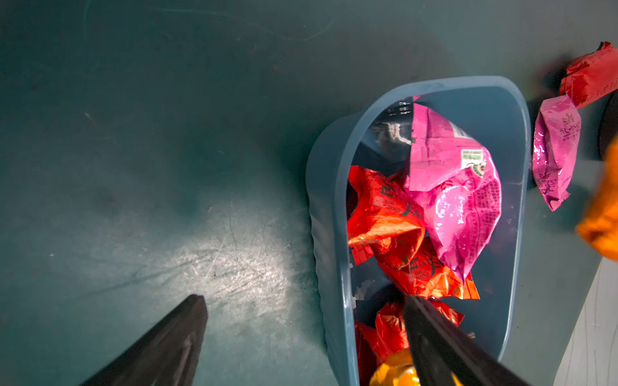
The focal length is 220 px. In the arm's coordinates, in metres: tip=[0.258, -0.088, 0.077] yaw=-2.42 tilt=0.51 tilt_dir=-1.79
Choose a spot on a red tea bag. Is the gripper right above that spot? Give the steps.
Red tea bag: pixel (426, 278)
Where the gripper would land: (267, 246)
Error right in the picture ≈ 0.117 m
Error up in the picture ≈ -0.031 m
Picture right, in the arm's axes = (cos(yaw), sin(yaw)) = (cos(-2.42), sin(-2.42)) = (-0.751, -0.661)
Picture up, in the arm's axes = (-sin(yaw), cos(yaw)) = (0.661, -0.751)
Move = error right × picture right + error up × picture up = 0.117 × (-0.751, -0.661) + (-0.031) × (0.661, -0.751) = (-0.108, -0.054) m
Target = tip + move = (0.258, -0.088) + (-0.108, -0.054) = (0.150, -0.142) m
Length of the move = √((-0.108)² + (-0.054)²) = 0.121 m
Lined up (within 0.02 m)? 0.121 ≥ 0.02, so no
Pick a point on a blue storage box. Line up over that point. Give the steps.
Blue storage box: pixel (481, 103)
Where the gripper would land: (267, 246)
Error right in the picture ≈ 0.139 m
Error up in the picture ≈ 0.094 m
Picture right, in the arm's axes = (cos(yaw), sin(yaw)) = (cos(-2.42), sin(-2.42)) = (-0.751, -0.661)
Picture up, in the arm's axes = (-sin(yaw), cos(yaw)) = (0.661, -0.751)
Move = error right × picture right + error up × picture up = 0.139 × (-0.751, -0.661) + 0.094 × (0.661, -0.751) = (-0.042, -0.162) m
Target = tip + move = (0.258, -0.088) + (-0.042, -0.162) = (0.216, -0.250) m
Length of the move = √((-0.042)² + (-0.162)²) = 0.167 m
Already lined up (within 0.02 m)? 0.167 ≥ 0.02, so no
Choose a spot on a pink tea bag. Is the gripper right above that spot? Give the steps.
Pink tea bag: pixel (558, 119)
Where the gripper would land: (267, 246)
Error right in the picture ≈ 0.340 m
Error up in the picture ≈ 0.095 m
Picture right, in the arm's axes = (cos(yaw), sin(yaw)) = (cos(-2.42), sin(-2.42)) = (-0.751, -0.661)
Picture up, in the arm's axes = (-sin(yaw), cos(yaw)) = (0.661, -0.751)
Move = error right × picture right + error up × picture up = 0.340 × (-0.751, -0.661) + 0.095 × (0.661, -0.751) = (-0.193, -0.296) m
Target = tip + move = (0.258, -0.088) + (-0.193, -0.296) = (0.065, -0.384) m
Length of the move = √((-0.193)² + (-0.296)²) = 0.353 m
Lined up (within 0.02 m)? 0.353 ≥ 0.02, so no
